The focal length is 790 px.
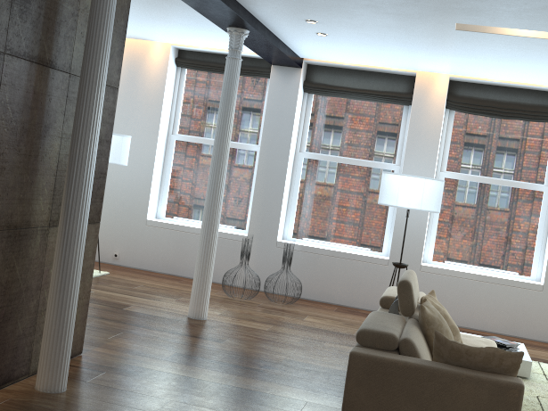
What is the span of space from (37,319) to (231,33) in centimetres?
369

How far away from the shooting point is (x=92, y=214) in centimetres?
575

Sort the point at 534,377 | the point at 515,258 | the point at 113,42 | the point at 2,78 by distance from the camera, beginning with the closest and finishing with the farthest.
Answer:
the point at 2,78
the point at 113,42
the point at 534,377
the point at 515,258

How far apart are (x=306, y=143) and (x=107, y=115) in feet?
16.1

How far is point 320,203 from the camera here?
10.3 m

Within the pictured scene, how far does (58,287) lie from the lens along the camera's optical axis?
4.93m

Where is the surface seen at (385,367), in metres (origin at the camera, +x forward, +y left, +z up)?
(4.62, -0.65, -0.94)

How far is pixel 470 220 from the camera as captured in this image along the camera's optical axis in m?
9.90

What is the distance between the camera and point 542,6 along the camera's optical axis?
220 inches

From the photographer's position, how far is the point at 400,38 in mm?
7588

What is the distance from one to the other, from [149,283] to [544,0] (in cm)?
580

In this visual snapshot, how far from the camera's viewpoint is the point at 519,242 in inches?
385

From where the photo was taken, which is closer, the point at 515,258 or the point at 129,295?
the point at 129,295

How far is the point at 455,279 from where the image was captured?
31.6 ft

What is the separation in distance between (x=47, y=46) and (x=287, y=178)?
5.60 m

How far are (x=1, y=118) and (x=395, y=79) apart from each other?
255 inches

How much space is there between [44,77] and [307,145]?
231 inches

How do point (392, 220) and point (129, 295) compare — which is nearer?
point (129, 295)

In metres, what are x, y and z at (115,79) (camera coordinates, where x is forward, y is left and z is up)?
(5.78, 1.16, 0.92)

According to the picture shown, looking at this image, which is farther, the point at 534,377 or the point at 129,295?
the point at 129,295

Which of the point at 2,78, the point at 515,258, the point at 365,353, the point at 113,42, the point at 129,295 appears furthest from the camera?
the point at 515,258

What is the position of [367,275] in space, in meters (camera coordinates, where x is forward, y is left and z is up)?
(9.86, -1.17, -0.86)

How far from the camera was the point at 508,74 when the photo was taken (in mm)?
8785
